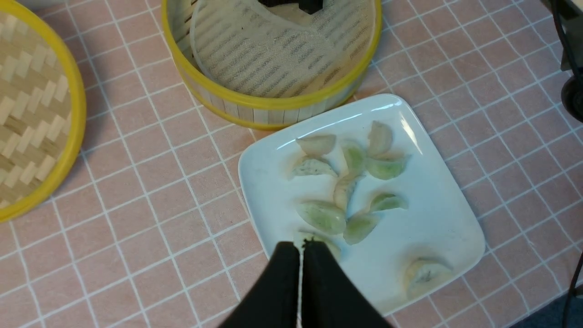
<question>would the pale green dumpling at (322, 215) be more than 8 centimeters across</question>
<answer>no</answer>
<question>Tell me the actual length of the pale green dumpling at (322, 215). (in centimeters)</question>
<answer>about 5.7 centimeters</answer>
<question>Distance, the basket at (43, 108) to the pale green dumpling at (322, 215) (centimeters)?</question>
<answer>about 33.6 centimeters</answer>
